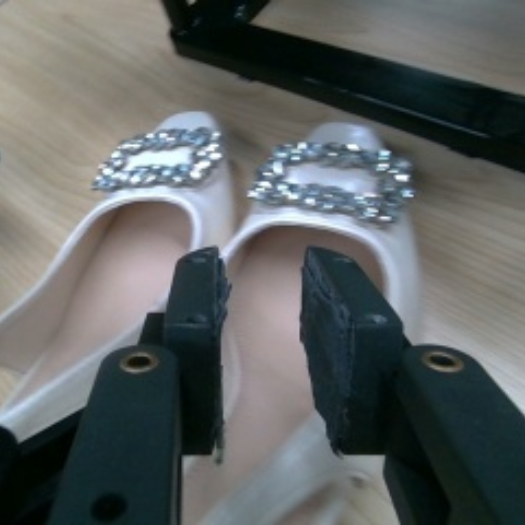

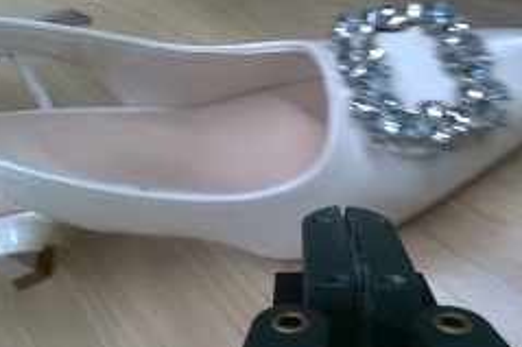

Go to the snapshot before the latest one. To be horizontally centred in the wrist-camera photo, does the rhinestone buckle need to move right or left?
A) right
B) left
B

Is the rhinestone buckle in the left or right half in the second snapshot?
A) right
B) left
A

